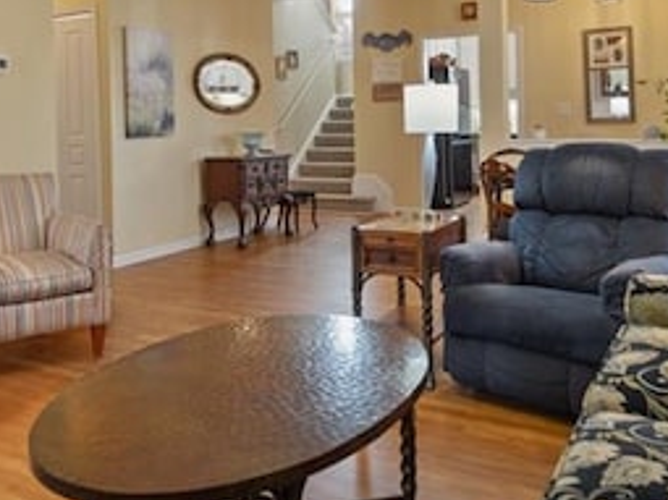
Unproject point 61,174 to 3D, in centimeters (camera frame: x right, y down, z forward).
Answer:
(-231, -64, 602)

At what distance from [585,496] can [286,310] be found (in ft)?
10.4

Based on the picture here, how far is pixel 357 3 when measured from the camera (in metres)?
8.58

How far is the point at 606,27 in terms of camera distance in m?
7.36

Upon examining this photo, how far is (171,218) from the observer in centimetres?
643

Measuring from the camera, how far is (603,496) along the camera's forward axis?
1464 millimetres

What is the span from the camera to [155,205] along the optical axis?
6.23 m

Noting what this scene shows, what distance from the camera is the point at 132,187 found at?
5939mm

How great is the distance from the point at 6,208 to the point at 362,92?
5580 millimetres

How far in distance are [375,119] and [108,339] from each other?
5.35 m

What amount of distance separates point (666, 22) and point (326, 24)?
5.07m

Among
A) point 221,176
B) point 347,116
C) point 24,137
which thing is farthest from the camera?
point 347,116

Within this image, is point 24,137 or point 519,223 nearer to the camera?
point 519,223

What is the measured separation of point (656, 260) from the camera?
9.94ft

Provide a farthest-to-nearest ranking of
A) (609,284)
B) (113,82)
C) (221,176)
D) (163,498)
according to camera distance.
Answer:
(221,176)
(113,82)
(609,284)
(163,498)

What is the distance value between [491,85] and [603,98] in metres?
1.67

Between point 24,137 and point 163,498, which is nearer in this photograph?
point 163,498

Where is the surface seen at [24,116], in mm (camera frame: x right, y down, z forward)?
(-1910, -818, 4317)

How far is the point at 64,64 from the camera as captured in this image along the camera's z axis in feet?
19.0

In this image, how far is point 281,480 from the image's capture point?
1.49 meters

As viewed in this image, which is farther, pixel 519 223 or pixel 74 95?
pixel 74 95

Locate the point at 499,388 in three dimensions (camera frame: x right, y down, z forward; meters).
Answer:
(0.63, 0.52, 3.21)

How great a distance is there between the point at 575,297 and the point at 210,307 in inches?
90.1
